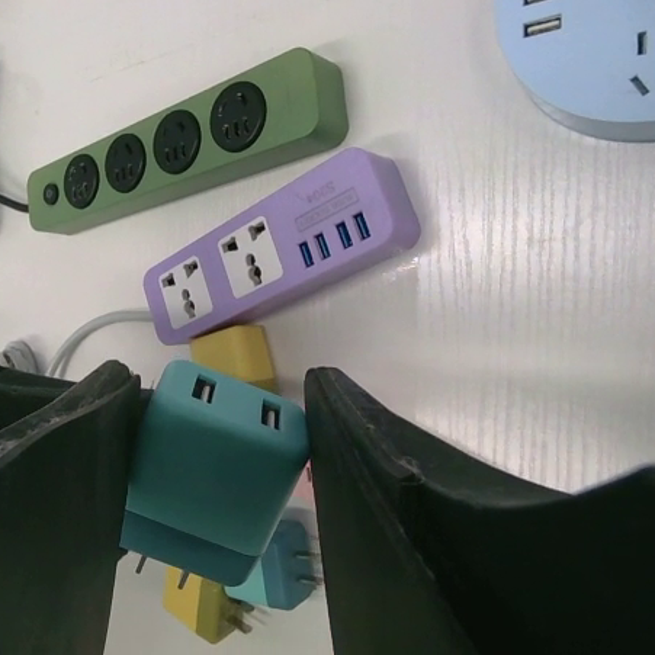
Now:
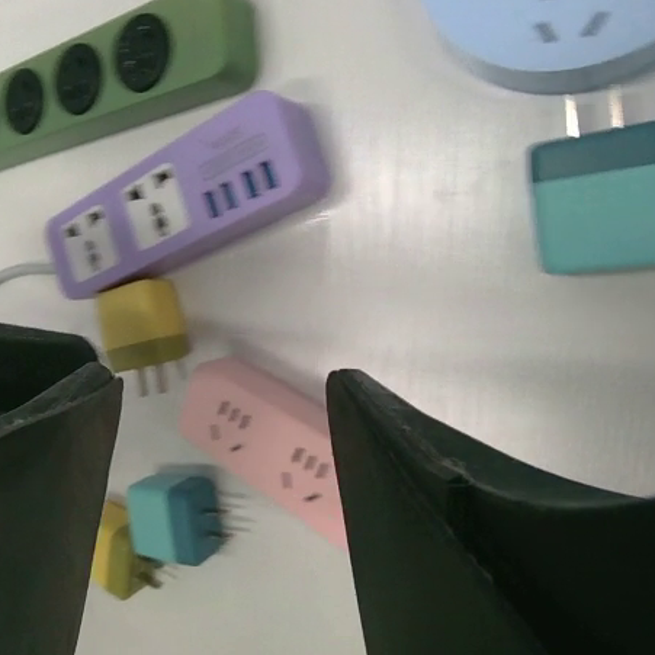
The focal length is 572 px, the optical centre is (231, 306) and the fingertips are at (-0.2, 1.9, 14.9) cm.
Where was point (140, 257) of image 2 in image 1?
[235, 305]
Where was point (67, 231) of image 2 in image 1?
[165, 281]
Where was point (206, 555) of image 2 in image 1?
[299, 600]
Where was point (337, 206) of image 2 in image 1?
[427, 254]
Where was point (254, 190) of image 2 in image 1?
[348, 240]
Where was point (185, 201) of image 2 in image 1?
[278, 251]
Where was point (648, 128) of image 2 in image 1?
out of view
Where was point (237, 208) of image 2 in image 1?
[331, 257]
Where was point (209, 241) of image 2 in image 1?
[303, 288]
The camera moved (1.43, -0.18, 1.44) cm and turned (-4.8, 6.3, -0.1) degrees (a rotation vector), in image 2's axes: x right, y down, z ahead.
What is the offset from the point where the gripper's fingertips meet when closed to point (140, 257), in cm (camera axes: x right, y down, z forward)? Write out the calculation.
Same point in image 1: (235, 305)
Lens distortion: small
With the camera's turn undone = (235, 305) rotated by (4.8, -6.3, 0.1) degrees = (172, 257)
Shift in x = 172 − 140 = 32 px
Pixels from centre = 172 − 231 = -59 px
Depth = (focal length × move right − pixels from centre × move ahead) ÷ shift = (572 × 1.43 − (-59) × 1.44) ÷ 32 = (817.96 − (-84.96)) ÷ 32 = 902.92 ÷ 32 = 28.2 cm
Right of the camera = (x − centre x) × depth ÷ focal length = (140 − 231) × 28.2 ÷ 572 = -4.5 cm
Down from the camera = (y − centre y) × depth ÷ focal length = (257 − 306) × 28.2 ÷ 572 = -2.4 cm
From the fingertips = (right, down, depth) − fingertips = (-4.5, -2.4, 28.2) − (-0.2, 1.9, 14.9) = (-4.3, -4.3, 13.3) cm
Between the fingers? no
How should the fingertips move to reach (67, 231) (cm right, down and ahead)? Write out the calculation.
Same point in image 1: (165, 281)
Lens distortion: small
With the camera's turn undone = (165, 281) rotated by (4.8, -6.3, 0.1) degrees = (100, 232)
Shift in x = 100 − 67 = 33 px
Pixels from centre = 100 − 231 = -131 px
Depth = (focal length × move right − pixels from centre × move ahead) ÷ shift = (572 × 1.43 − (-131) × 1.44) ÷ 33 = (817.96 − (-188.64)) ÷ 33 = 1006.6 ÷ 33 = 30.5 cm
Right of the camera = (x − centre x) × depth ÷ focal length = (67 − 231) × 30.5 ÷ 572 = -8.7 cm
Down from the camera = (y − centre y) × depth ÷ focal length = (231 − 306) × 30.5 ÷ 572 = -4.0 cm
From the fingertips = (right, down, depth) − fingertips = (-8.7, -4.0, 30.5) − (-0.2, 1.9, 14.9) = (-8.5, -5.9, 15.6) cm
Between the fingers? no
